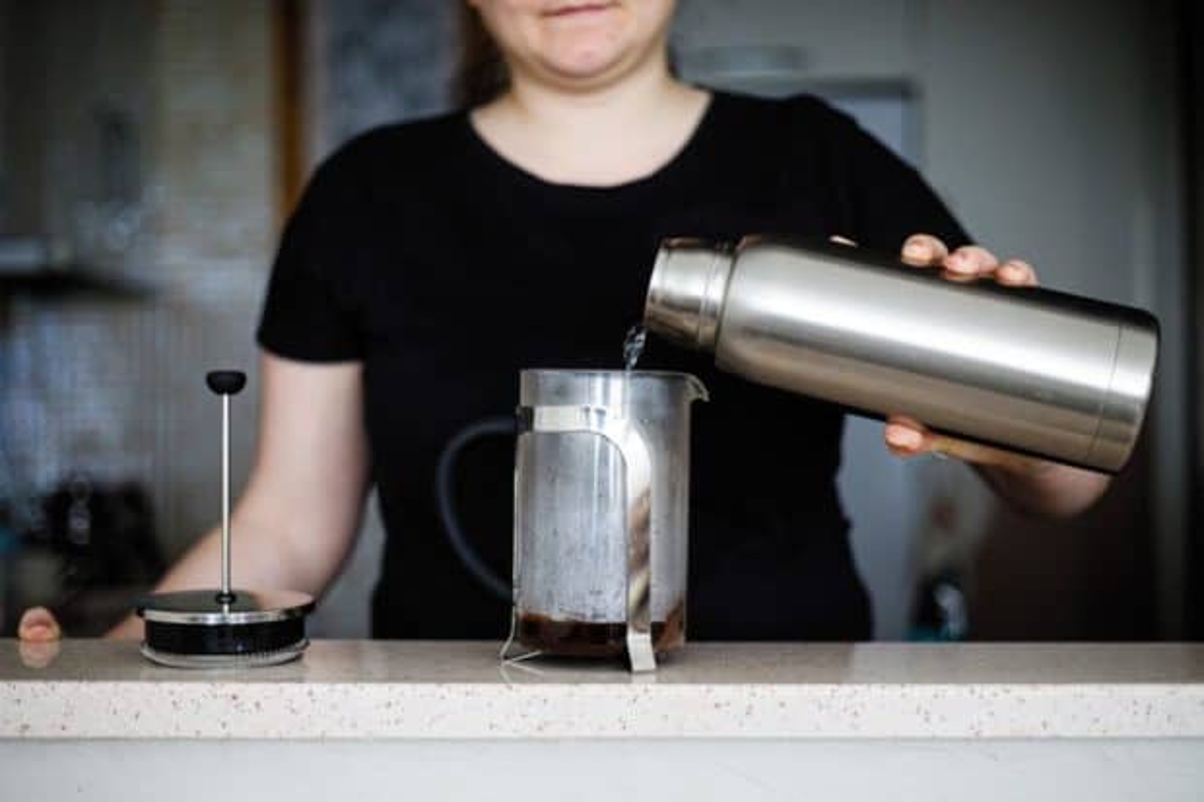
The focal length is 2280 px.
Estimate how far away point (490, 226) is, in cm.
170.5
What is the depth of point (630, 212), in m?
1.681
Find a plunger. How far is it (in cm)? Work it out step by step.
Location: (224, 608)
Endpoints: (220, 667), (232, 371)
Span in pixels = sqrt((232 - 220)^2 + (667 - 371)^2) = 296 px
True span: about 17.2 cm
Depth = focal length * true span / span in pixels = 2280 * 17.2 / 296 = 132.5 cm
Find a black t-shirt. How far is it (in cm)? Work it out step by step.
Location: (573, 298)
Endpoints: (270, 286), (836, 408)
Span in pixels = sqrt((836 - 270)^2 + (408 - 286)^2) = 579 px
True span: about 43.0 cm
Depth = focal length * true span / span in pixels = 2280 * 43.0 / 579 = 169.3 cm
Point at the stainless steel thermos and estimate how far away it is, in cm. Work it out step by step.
Location: (913, 342)
Endpoints: (653, 280), (1146, 397)
Span in pixels = sqrt((1146 - 653)^2 + (397 - 280)^2) = 507 px
True span: about 28.3 cm
Depth = focal length * true span / span in pixels = 2280 * 28.3 / 507 = 127.3 cm
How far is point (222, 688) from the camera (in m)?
1.270
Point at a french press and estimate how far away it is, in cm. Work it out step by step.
Location: (599, 513)
Endpoints: (591, 653), (606, 373)
Span in pixels = sqrt((606 - 591)^2 + (653 - 373)^2) = 280 px
True span: about 15.9 cm
Depth = focal length * true span / span in pixels = 2280 * 15.9 / 280 = 129.5 cm
